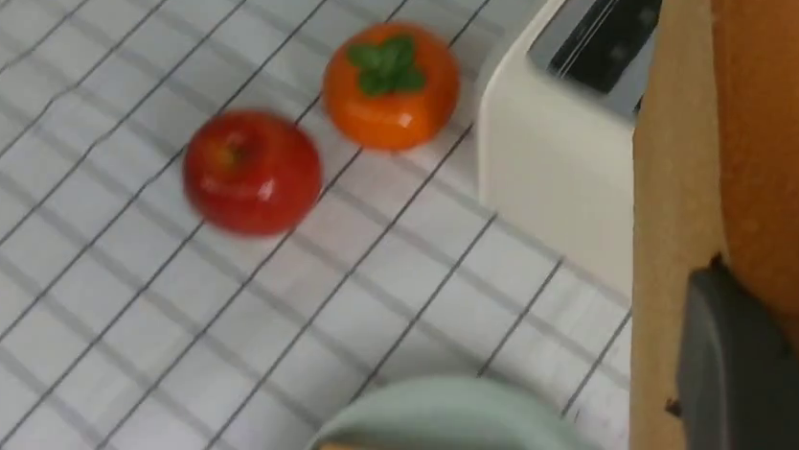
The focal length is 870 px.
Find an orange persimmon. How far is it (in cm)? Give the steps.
Location: (391, 86)
Edge pixels: (323, 86), (459, 86)
Apparent size = 459 - 323 = 136 px
True size ≈ 8.4 cm
Depth = focal length * true size / apparent size = 870 * 8.4 / 136 = 53.7 cm
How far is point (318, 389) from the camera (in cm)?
49.2
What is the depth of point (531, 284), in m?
0.508
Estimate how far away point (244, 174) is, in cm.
48.5
